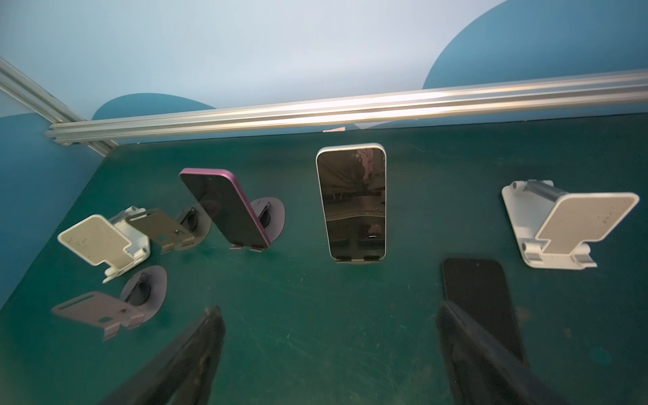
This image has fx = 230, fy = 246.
Operator: If this photo were mirrored horizontally, which would appear on the left, the dark phone at pixel (214, 187) or the silver phone at pixel (352, 166)? Return JSON.
Robot: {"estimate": "the silver phone"}
Operator: If this photo were mirrored horizontally, which would appear on the right, the silver phone at pixel (352, 166) or the dark phone at pixel (214, 187)? Return JSON.
Robot: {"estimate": "the dark phone"}
Operator: Stitching this image onto the left end of a panorama, would the phone stand at pixel (557, 218) sit nearer the stitch line than the far edge? Return JSON.
Robot: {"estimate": "yes"}
